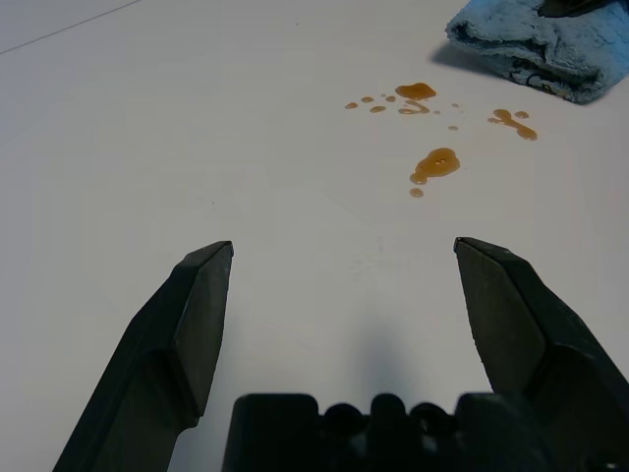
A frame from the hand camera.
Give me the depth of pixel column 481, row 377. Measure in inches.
6.8 inches

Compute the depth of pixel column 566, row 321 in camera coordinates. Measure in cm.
7.9 centimetres

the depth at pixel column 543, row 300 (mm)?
85 millimetres

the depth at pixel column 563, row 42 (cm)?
33.5 centimetres

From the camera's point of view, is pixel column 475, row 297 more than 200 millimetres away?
no

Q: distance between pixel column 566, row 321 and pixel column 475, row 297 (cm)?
3.1 centimetres

